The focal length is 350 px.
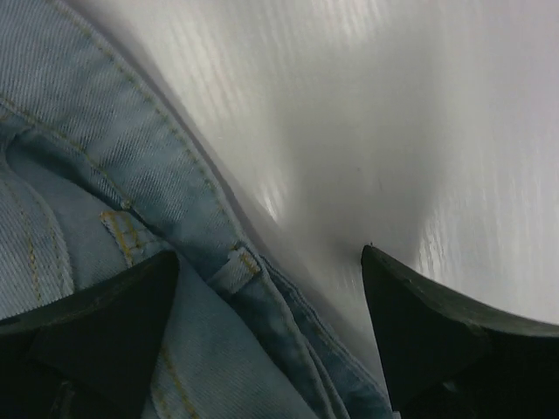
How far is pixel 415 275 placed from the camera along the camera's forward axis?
0.11 metres

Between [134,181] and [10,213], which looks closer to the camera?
[10,213]

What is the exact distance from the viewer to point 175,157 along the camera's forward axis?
0.447ft

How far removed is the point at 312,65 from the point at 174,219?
0.267 ft

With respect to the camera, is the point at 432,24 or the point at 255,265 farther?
the point at 255,265

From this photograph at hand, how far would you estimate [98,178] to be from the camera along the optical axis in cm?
13.7

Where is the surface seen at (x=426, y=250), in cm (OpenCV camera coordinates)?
(6.1, 1.6, 14.4)

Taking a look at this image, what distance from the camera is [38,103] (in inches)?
4.95

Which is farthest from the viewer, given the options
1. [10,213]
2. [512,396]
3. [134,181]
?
[134,181]

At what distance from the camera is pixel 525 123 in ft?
0.40

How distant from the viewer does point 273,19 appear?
12.6 cm

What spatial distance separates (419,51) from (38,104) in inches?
5.50

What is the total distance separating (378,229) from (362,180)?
0.02m

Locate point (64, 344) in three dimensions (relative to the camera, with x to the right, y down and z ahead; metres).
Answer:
(-0.046, 0.028, 0.072)

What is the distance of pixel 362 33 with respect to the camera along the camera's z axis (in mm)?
123

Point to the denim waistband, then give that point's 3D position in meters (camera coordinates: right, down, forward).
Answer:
[157,192], at (-0.050, -0.007, 0.138)

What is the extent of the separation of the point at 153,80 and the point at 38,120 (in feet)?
0.15

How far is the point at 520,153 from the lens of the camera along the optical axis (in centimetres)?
12.6
